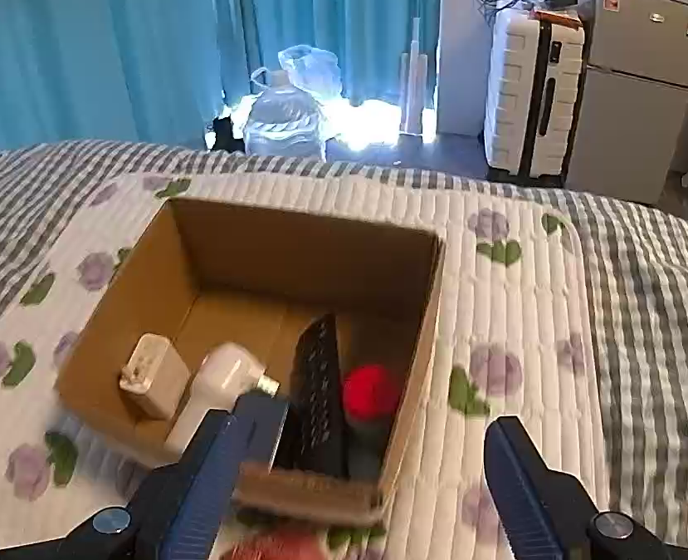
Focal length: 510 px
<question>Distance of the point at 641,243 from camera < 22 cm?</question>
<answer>No</answer>
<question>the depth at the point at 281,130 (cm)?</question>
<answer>149.8 cm</answer>
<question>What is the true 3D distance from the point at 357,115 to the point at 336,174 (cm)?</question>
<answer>168.6 cm</answer>
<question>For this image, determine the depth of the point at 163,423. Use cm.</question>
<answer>36.4 cm</answer>
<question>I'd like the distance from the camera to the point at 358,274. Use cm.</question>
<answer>38.9 cm</answer>
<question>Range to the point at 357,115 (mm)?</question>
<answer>2139 mm</answer>
